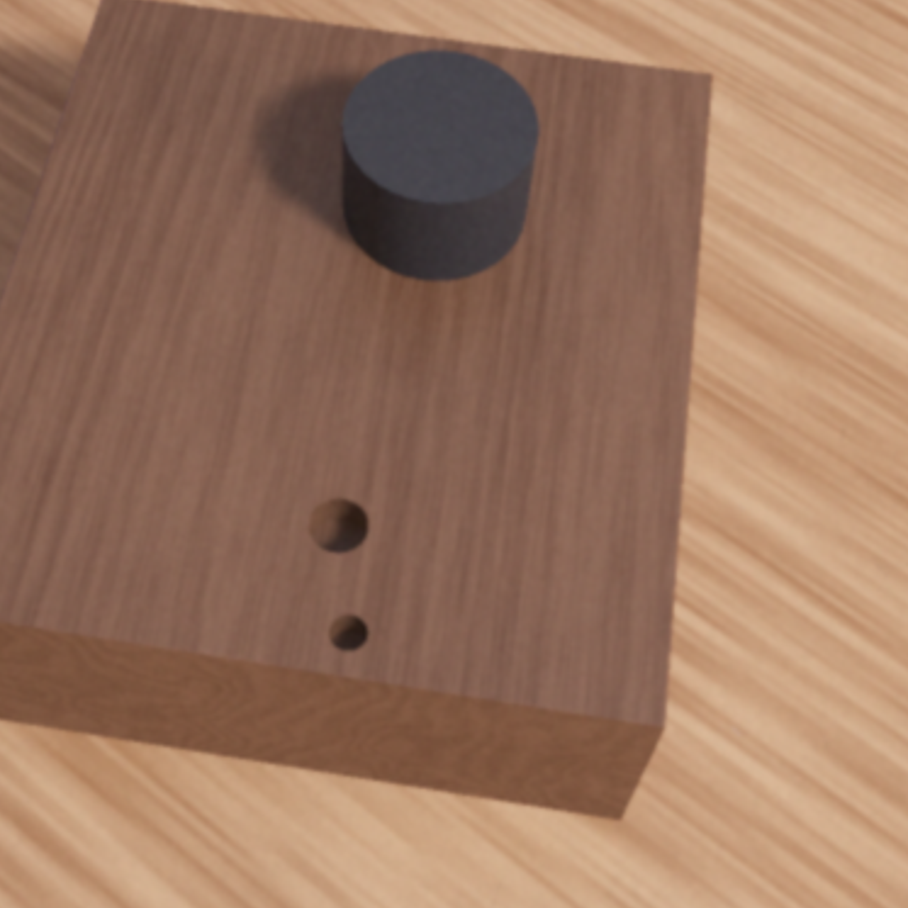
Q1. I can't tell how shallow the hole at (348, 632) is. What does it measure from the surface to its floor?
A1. about 0.3 in

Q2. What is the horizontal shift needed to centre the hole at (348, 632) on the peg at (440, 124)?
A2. about 4.3 in

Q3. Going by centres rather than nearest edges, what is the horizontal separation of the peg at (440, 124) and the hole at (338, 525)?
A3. about 3.4 in

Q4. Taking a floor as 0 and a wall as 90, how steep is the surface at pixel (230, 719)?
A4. about 90 deg

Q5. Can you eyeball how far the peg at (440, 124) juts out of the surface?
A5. about 1.2 in

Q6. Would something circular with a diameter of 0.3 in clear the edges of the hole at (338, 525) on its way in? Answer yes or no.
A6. yes

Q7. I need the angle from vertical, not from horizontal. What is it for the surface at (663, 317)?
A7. about 90 deg

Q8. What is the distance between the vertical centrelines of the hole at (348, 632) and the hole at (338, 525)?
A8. about 1.0 in

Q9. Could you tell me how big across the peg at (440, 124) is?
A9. about 1.7 in

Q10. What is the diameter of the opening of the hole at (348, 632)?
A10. about 0.3 in

